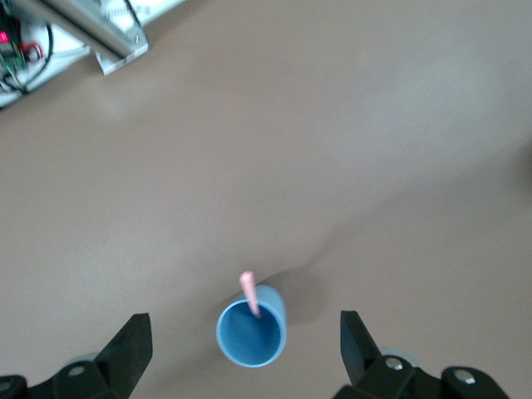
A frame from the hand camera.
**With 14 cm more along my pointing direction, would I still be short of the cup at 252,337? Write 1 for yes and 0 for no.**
1

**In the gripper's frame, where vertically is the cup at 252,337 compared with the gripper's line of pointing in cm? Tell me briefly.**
14.5 cm down in the tool frame.

